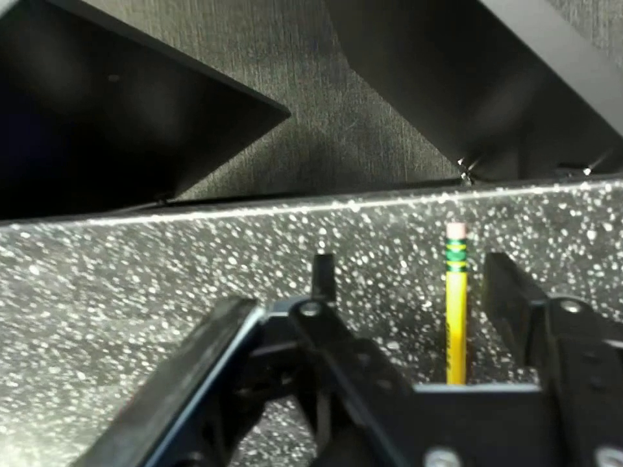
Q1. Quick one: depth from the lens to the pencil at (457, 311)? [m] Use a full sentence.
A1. In camera coordinates, the pencil at (457, 311) has a depth of 0.189 m.

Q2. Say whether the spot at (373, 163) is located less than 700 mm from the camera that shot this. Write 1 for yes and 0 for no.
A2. 0

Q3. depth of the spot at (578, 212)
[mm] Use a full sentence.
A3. The distance between the lens and the spot at (578, 212) is 180 mm.

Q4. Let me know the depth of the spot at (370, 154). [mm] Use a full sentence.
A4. From where the picture was taken, the spot at (370, 154) is about 1052 mm away.

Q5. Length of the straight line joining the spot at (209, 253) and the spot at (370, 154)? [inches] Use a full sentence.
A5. The segment joining the spot at (209, 253) and the spot at (370, 154) has a length of 34.5 in.

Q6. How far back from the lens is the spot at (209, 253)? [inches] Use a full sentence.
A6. From the viewpoint of this photo, the spot at (209, 253) is 8.4 in away.

